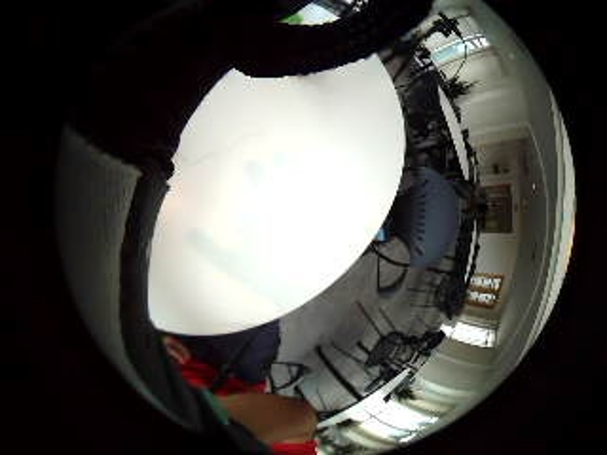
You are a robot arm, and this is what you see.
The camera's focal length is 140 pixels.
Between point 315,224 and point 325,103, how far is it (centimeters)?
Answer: 22.9 cm
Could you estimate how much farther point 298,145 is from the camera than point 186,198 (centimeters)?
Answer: 6.0 cm
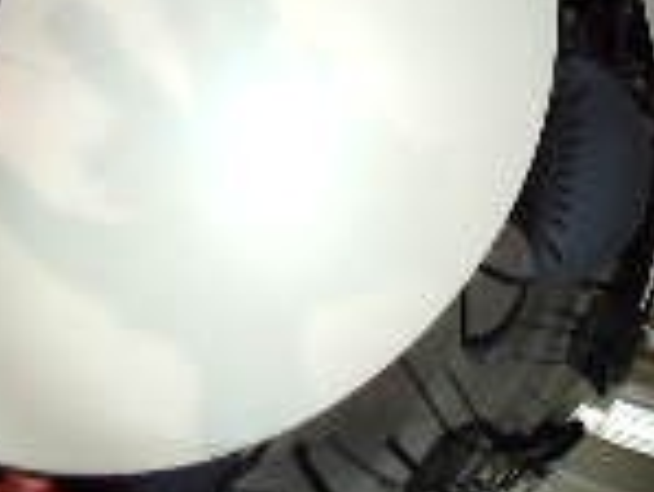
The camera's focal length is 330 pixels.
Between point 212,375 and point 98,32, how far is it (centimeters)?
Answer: 20.7 cm
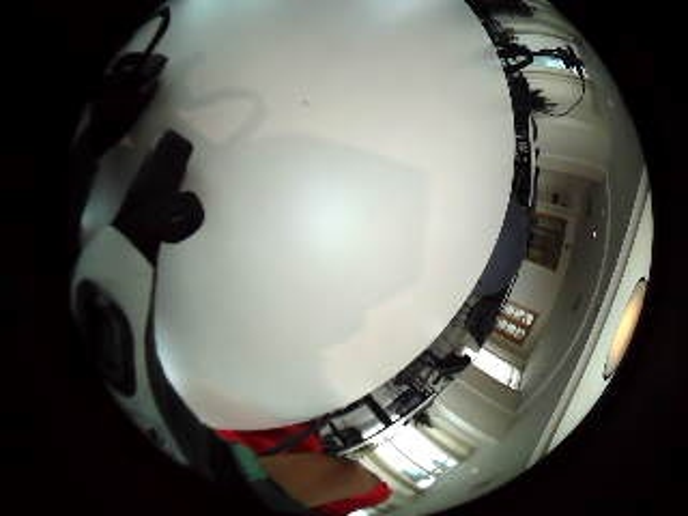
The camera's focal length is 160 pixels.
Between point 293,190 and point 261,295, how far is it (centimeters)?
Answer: 5.5 cm
